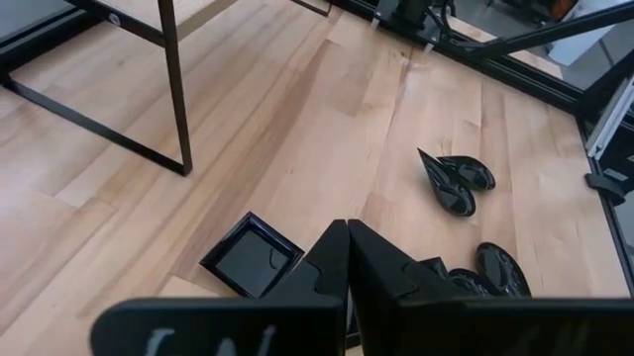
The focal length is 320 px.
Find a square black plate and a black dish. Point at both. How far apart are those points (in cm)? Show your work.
Square black plate: pixel (254, 256), depth: about 27.5 cm
Black dish: pixel (454, 197), depth: about 36.9 cm
Offset across the image: about 21.6 cm
Depth offset = 36.9 - 27.5 = 9.4 cm
Straight-line distance = sqrt(offset across the image^2 + depth offset^2) = sqrt(21.6^2 + 9.4^2) = 23.6 cm
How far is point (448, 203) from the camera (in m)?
0.364
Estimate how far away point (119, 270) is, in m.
0.246
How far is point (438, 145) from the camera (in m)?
0.436
